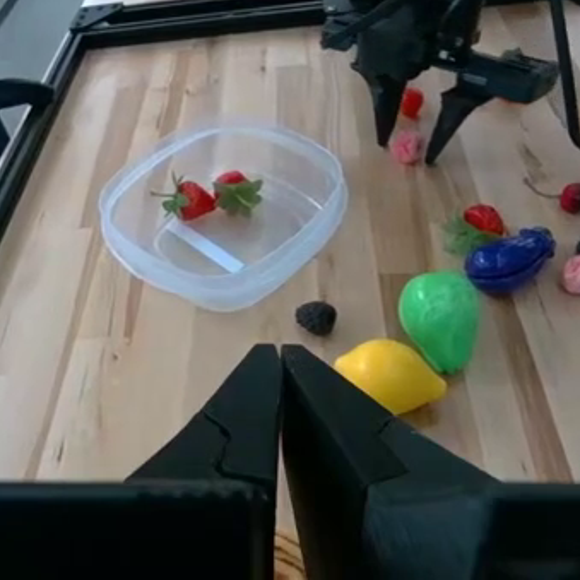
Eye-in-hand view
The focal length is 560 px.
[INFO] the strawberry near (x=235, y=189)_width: 3.7 centimetres
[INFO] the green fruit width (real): 4.5 centimetres
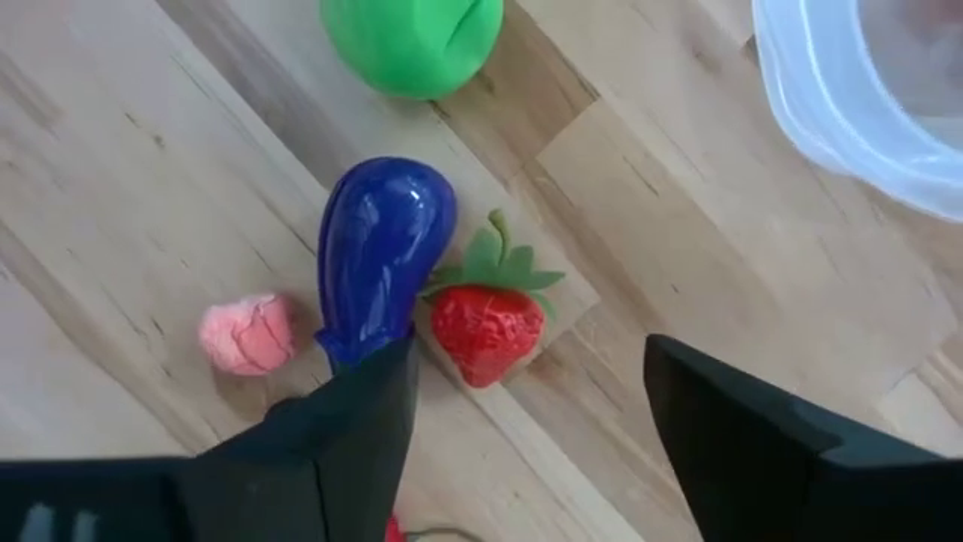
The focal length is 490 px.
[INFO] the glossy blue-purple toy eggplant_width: 3.2 centimetres
